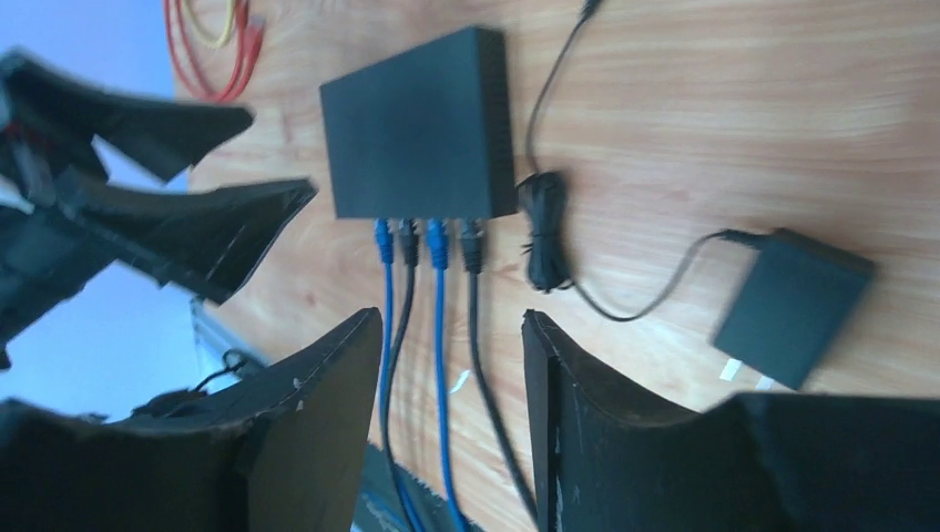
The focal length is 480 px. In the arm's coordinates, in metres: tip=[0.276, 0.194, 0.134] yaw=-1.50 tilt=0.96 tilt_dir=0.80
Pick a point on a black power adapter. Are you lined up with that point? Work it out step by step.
Black power adapter: pixel (807, 282)
Spot straight below the gripper: (623, 259)
Gap right in the picture ≈ 0.079 m
Gap up in the picture ≈ 0.007 m (as if seen from straight overhead; perspective puts the point's pixel below the landing spot)
Picture right, in the arm's axes = (cos(yaw), sin(yaw)) = (cos(-1.50), sin(-1.50)) = (0.071, -0.997)
Picture up, in the arm's axes = (-sin(yaw), cos(yaw)) = (0.997, 0.071)
Move = gap right × picture right + gap up × picture up = 0.079 × (0.071, -0.997) + 0.007 × (0.997, 0.071) = (0.013, -0.078) m
Goal = tip + move = (0.276, 0.194) + (0.013, -0.078) = (0.289, 0.116) m
Length of the move = √(0.013² + (-0.078)²) = 0.079 m
Lined up (within 0.02 m)? 0.079 ≥ 0.02, so no
